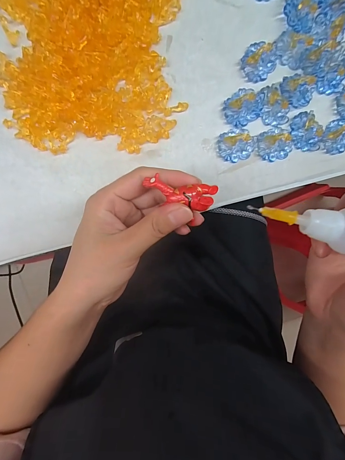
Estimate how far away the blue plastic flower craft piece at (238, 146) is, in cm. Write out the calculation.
Endpoints: (216, 145), (256, 145)
True span: about 3.8 cm
Span in pixels = 256 - 216 = 40 px
Focal length: about 240 px
Distance from the camera = focal length * true span / span in pixels = 240 * 3.8 / 40 = 22.8 cm
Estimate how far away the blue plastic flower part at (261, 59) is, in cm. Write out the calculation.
Endpoints: (256, 42), (256, 82)
True span: about 3.7 cm
Span in pixels = 82 - 42 = 40 px
Distance from the camera = focal length * true span / span in pixels = 240 * 3.7 / 40 = 22.2 cm
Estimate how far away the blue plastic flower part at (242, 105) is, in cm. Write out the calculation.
Endpoints: (222, 108), (262, 108)
True span: about 3.8 cm
Span in pixels = 262 - 222 = 40 px
Distance from the camera = focal length * true span / span in pixels = 240 * 3.8 / 40 = 22.8 cm
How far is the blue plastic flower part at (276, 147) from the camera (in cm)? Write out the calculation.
Endpoints: (256, 145), (292, 145)
True span: about 3.5 cm
Span in pixels = 292 - 256 = 36 px
Distance from the camera = focal length * true span / span in pixels = 240 * 3.5 / 36 = 23.3 cm
